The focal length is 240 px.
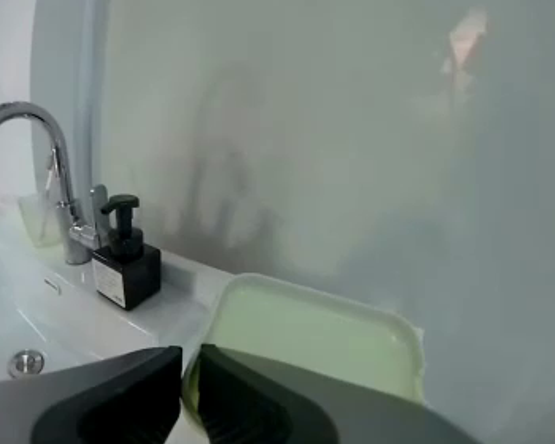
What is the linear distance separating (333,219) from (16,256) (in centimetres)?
58.7

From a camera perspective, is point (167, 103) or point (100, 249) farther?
point (167, 103)

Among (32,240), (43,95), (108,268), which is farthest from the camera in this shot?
(43,95)

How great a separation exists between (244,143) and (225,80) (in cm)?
11.6

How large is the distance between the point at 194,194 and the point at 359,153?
295 millimetres

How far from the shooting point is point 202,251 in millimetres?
464

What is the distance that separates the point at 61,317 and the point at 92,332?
0.281ft

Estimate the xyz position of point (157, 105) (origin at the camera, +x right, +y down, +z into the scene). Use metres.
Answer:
(-0.226, -0.241, 0.410)

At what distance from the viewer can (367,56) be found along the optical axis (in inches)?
12.65

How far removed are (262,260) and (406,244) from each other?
240 mm

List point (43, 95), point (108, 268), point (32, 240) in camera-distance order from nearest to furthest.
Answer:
point (108, 268)
point (32, 240)
point (43, 95)

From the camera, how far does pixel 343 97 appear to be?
1.132 ft

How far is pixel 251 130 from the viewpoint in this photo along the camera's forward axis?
0.386 m

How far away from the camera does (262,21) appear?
1.094ft

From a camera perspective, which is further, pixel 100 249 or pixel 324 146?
pixel 324 146

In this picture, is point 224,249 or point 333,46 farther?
point 224,249

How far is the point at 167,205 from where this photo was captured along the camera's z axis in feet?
1.509

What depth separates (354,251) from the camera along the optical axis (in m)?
0.397

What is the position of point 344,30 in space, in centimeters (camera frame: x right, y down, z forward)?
(11.8, -27.8, 31.6)

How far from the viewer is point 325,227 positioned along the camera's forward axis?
0.399 m

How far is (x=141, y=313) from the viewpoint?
0.248 m

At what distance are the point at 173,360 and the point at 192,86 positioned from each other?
44.5 cm

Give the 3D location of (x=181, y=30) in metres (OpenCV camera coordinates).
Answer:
(-0.154, -0.369, 0.359)
